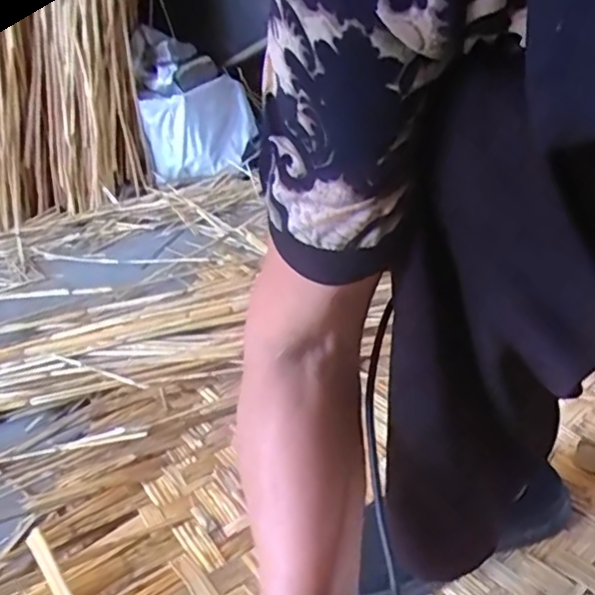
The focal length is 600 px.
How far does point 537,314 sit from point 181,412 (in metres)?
0.559

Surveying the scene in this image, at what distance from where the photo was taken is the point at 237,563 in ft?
1.840

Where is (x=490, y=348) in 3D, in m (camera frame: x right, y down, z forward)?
(0.098, 0.026, 0.304)

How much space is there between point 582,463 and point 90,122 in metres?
1.175

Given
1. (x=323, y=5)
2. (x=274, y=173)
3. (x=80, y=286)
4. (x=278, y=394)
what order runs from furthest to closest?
(x=80, y=286)
(x=278, y=394)
(x=274, y=173)
(x=323, y=5)

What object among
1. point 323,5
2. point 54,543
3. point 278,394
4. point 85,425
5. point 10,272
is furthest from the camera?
point 10,272

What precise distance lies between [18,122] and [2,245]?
310 millimetres

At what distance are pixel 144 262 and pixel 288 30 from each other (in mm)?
1049

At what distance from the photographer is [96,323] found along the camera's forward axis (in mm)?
962

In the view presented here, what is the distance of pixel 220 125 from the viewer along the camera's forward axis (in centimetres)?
146.3

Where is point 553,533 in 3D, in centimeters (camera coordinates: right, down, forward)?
(23.8, 21.9, 55.7)

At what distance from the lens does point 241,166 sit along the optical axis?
1.474 metres

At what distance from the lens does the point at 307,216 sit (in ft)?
0.877

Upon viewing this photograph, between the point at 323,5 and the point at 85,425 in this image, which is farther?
the point at 85,425

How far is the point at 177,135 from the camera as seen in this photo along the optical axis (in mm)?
1408

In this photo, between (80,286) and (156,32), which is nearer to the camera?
(80,286)

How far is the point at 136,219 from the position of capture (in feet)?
4.582

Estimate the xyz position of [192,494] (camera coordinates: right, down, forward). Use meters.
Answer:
(-0.112, 0.209, 0.636)

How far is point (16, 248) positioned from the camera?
4.530 ft

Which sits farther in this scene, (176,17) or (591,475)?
(176,17)

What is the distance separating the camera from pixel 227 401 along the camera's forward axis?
73.8cm

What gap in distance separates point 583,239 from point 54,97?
1.249m

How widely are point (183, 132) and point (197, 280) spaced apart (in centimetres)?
50.5
